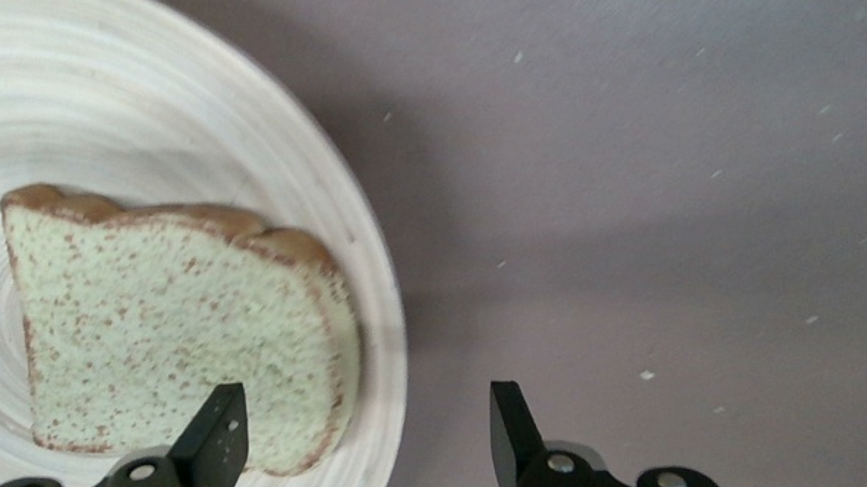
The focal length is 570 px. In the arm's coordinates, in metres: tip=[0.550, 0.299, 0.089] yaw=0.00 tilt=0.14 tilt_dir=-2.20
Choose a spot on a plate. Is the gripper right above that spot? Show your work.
Plate: pixel (73, 82)
Spot straight below the gripper: (385, 325)
Gap right in the picture ≈ -0.120 m
Gap up in the picture ≈ 0.092 m
Picture right, in the arm's axes = (cos(yaw), sin(yaw)) = (cos(0.00), sin(0.00)) = (1.000, 0.000)
Picture up, in the arm's axes = (-sin(yaw), cos(yaw)) = (0.000, 1.000)
Move = gap right × picture right + gap up × picture up = -0.120 × (1.000, 0.000) + 0.092 × (0.000, 1.000) = (-0.120, 0.092) m
New position = tip + move = (0.550, 0.299) + (-0.120, 0.092) = (0.430, 0.391) m
Distance to move = √((-0.120)² + 0.092²) = 0.151 m
Lined up (within 0.02 m)? 0.151 ≥ 0.02, so no
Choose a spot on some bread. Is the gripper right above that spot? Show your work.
Bread: pixel (158, 304)
Spot straight below the gripper: (385, 325)
Gap right in the picture ≈ -0.092 m
Gap up in the picture ≈ 0.004 m
Picture right, in the arm's axes = (cos(yaw), sin(yaw)) = (cos(0.00), sin(0.00)) = (1.000, 0.000)
Picture up, in the arm's axes = (-sin(yaw), cos(yaw)) = (0.000, 1.000)
Move = gap right × picture right + gap up × picture up = -0.092 × (1.000, 0.000) + 0.004 × (0.000, 1.000) = (-0.092, 0.004) m
New position = tip + move = (0.550, 0.299) + (-0.092, 0.004) = (0.458, 0.303) m
Distance to move = √((-0.092)² + 0.004²) = 0.092 m
Lined up (within 0.02 m)? 0.092 ≥ 0.02, so no
